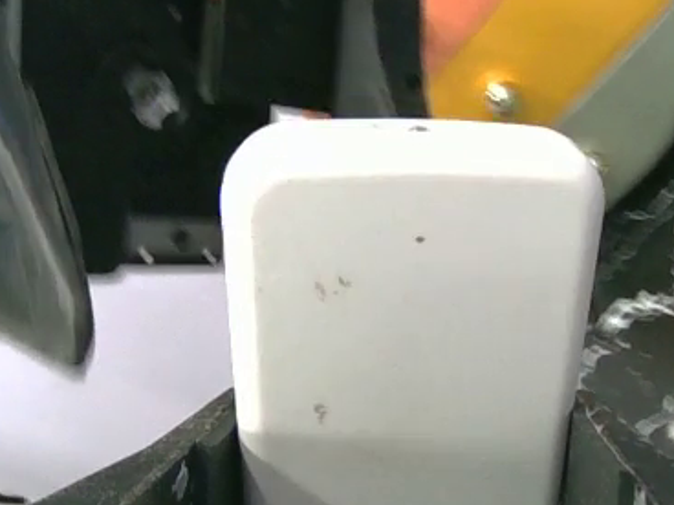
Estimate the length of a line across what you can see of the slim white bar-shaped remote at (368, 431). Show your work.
Physical span ~ 4.9 cm
Edge pixels: (240, 431), (565, 431)
Apparent span = 565 - 240 = 325 px
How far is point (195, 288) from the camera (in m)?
0.716
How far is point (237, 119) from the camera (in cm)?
23.5
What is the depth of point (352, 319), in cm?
11.0
